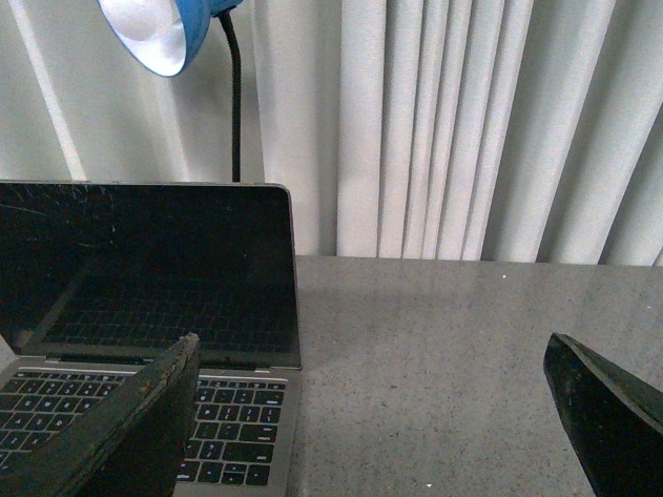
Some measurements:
<question>Estimate depth: the spot at (x=168, y=304). I need it in millimeters.</question>
<answer>374 millimetres</answer>
<question>How far is the spot at (x=593, y=233) from where the picture was taken (millimeters)?</question>
<answer>588 millimetres</answer>
<question>How far does the camera sit from the spot at (x=453, y=483) (millimeters)?</question>
<answer>327 millimetres</answer>
